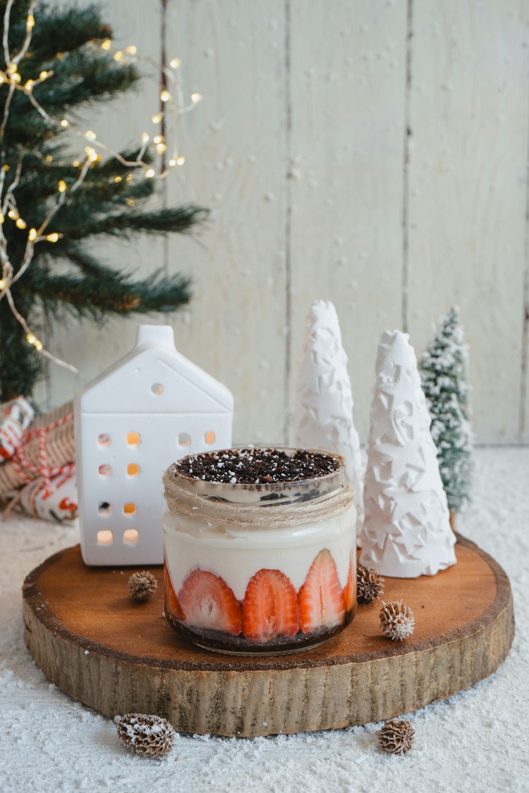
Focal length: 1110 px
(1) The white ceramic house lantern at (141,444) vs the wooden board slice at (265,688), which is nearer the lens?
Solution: the wooden board slice
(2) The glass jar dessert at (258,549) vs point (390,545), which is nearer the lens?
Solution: the glass jar dessert at (258,549)
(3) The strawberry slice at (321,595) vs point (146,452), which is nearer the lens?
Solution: the strawberry slice at (321,595)
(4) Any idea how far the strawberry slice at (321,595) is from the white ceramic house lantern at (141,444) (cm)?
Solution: roughly 14.7 cm
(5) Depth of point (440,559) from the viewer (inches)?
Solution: roughly 23.4 in
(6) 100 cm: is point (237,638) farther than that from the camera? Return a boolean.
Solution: false
